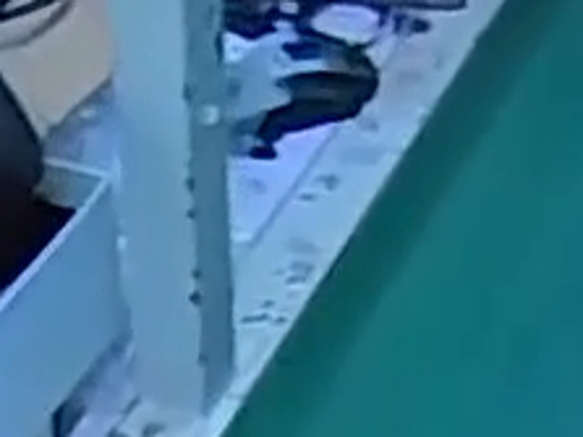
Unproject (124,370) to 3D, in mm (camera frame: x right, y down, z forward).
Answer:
(-86, 79, 894)

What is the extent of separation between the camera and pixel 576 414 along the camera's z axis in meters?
0.95

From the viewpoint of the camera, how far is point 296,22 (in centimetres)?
118.3

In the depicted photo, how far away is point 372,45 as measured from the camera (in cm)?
115.2

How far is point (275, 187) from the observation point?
105.8cm

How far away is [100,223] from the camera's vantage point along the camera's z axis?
2.737 feet

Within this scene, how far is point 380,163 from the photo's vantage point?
1.07 m

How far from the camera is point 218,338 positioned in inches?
36.65

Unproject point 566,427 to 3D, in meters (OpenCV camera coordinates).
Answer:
(0.155, 0.119, 0.937)

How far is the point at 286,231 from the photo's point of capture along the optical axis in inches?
39.74

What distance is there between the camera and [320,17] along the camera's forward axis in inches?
46.79
